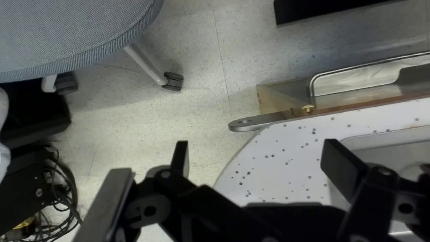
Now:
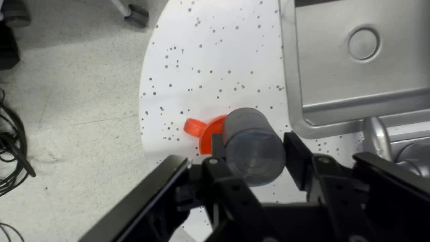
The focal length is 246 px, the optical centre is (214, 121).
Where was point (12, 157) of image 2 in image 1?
[66, 207]
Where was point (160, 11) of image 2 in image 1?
[195, 73]
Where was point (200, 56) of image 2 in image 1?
hidden
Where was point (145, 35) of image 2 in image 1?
[182, 96]
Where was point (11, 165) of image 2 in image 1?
[64, 213]
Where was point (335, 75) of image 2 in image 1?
hidden
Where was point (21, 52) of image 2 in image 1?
[72, 114]
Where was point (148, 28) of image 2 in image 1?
[184, 89]
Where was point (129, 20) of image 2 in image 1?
[166, 87]
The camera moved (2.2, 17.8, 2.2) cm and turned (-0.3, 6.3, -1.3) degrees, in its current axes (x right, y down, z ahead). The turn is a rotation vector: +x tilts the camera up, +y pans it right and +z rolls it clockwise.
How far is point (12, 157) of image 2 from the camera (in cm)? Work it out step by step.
Match in image 1: (66, 207)
Lens distortion: small
Corrected for the turn = (66, 207) rotated by (0.3, -6.3, 1.3) degrees = (25, 208)
Parallax in y = 208 - 157 = 51 px
Pixels from centre = 208 - 121 = 87 px
Depth = (focal length * move down - pixels from centre * move ahead) / parallax = (246 * 17.8 - 87 * 2.2) / 51 = (4378.8 - 191.4) / 51 = 4187.4 / 51 = 82.1 cm
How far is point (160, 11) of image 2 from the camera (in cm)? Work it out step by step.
Match in image 1: (195, 73)
Lens distortion: small
Corrected for the turn = (195, 73) rotated by (0.3, -6.3, 1.3) degrees = (169, 70)
Parallax in y = 70 - 11 = 59 px
Pixels from centre = 70 - 121 = -51 px
Depth = (focal length * move down - pixels from centre * move ahead) / parallax = (246 * 17.8 - (-51) * 2.2) / 59 = (4378.8 - (-112.2)) / 59 = 4491 / 59 = 76.1 cm
